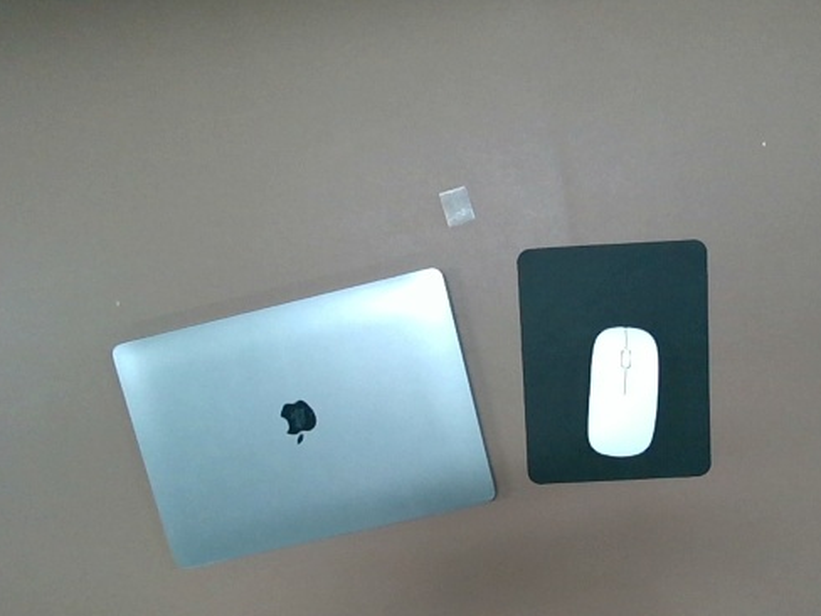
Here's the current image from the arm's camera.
When resizing the outline of the mouse to match the silver laptop, would a scale factor above 1 be an error?
no
Is a small cleared corner of the counter enough for the silver laptop if it's enough for the mouse?
no
Viewed in portrait after a clockwise quarter-turn, does the mouse lie toward the top or bottom?
bottom
Tallying items from right to left across the image, does the mouse get tallied before the silver laptop?
yes
